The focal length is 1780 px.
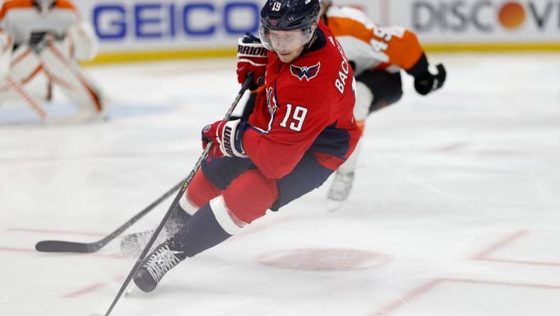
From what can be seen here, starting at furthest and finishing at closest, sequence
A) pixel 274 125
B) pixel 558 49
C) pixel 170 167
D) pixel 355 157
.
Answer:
pixel 558 49, pixel 170 167, pixel 355 157, pixel 274 125

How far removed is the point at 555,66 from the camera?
18.2m

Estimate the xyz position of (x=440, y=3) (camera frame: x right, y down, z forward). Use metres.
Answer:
(1.90, -1.82, 21.11)

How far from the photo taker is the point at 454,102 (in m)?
13.8

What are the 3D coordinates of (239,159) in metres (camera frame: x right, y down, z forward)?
(-0.12, 0.01, 5.24)

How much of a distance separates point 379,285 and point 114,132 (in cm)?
657

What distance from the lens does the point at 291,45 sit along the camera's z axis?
15.3 feet

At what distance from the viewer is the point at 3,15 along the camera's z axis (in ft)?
39.2

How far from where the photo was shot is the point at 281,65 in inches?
197

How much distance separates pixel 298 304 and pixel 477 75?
13.0m

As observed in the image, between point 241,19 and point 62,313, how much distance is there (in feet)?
54.1

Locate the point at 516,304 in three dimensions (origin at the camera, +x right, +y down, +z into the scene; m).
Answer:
(0.58, 0.36, 4.41)

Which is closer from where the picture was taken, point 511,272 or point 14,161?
point 511,272

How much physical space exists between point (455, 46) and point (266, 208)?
1674 cm

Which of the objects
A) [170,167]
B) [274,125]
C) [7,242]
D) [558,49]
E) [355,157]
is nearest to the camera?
[274,125]

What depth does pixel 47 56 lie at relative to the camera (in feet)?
40.1

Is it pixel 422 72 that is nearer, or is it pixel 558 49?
pixel 422 72

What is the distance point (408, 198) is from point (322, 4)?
907mm

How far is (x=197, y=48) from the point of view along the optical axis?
68.3ft

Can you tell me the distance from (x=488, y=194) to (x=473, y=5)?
1394cm

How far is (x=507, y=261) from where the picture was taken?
527cm

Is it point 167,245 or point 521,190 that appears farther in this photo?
point 521,190

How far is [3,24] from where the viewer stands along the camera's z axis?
12.0m
